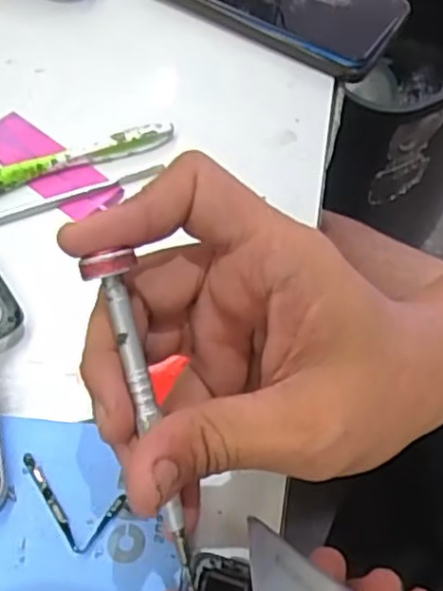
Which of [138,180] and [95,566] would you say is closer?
[95,566]

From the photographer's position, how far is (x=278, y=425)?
219 millimetres

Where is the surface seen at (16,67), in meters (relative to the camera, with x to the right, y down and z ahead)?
(-0.125, -0.139, 0.435)

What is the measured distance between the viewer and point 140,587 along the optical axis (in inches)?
10.38

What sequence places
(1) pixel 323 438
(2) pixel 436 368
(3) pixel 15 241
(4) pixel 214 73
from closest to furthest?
(1) pixel 323 438
(2) pixel 436 368
(3) pixel 15 241
(4) pixel 214 73

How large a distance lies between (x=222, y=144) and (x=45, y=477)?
0.203m

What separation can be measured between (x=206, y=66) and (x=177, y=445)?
0.944 ft

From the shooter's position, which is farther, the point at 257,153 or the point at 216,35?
the point at 216,35

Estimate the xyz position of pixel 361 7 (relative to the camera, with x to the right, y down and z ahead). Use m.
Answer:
(0.088, -0.180, 0.436)

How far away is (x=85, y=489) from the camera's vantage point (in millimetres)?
281

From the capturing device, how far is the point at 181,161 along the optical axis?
22.8cm

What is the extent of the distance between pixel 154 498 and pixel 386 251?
47.3 cm

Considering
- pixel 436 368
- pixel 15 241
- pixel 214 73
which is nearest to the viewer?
pixel 436 368

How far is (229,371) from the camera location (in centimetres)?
25.7

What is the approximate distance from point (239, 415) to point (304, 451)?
0.023 metres

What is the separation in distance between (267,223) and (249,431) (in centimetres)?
6.5

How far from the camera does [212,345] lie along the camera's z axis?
25.2 centimetres

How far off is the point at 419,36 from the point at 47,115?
0.830m

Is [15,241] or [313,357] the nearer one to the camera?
[313,357]

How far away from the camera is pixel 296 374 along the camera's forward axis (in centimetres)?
22.6

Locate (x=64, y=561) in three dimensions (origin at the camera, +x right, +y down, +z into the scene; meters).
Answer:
(-0.059, 0.099, 0.268)

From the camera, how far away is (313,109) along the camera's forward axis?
411 millimetres

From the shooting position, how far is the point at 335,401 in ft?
0.719
